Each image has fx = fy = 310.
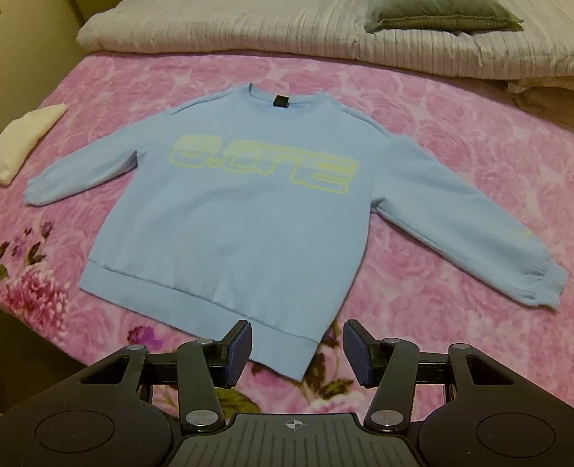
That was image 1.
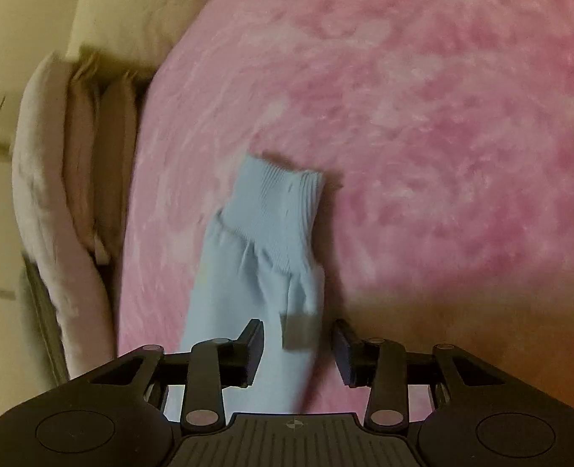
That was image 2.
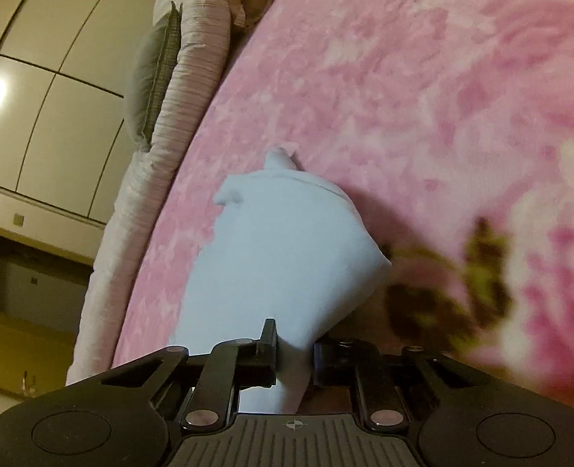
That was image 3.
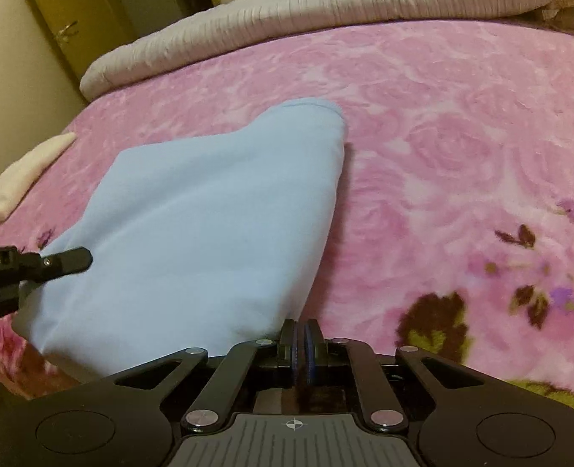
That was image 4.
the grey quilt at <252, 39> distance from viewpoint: 0.612 meters.
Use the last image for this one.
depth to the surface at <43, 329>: 0.165 meters.
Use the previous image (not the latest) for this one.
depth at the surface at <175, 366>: 0.076 meters.
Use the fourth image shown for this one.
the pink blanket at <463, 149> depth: 0.241 meters.
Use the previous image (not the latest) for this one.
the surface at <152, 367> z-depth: 0.076 meters.
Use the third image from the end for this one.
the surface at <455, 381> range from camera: 0.064 meters.
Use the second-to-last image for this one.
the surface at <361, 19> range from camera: 0.283 meters.
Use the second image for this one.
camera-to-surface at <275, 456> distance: 0.046 meters.
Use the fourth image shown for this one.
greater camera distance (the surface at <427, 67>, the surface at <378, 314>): The surface at <427, 67>.
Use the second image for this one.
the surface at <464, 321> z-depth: 0.109 meters.
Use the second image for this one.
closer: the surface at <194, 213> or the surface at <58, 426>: The surface at <58, 426>.
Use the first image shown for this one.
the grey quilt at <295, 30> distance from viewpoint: 0.666 meters.
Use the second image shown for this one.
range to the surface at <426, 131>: 0.135 meters.
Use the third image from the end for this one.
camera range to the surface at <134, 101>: 0.501 meters.
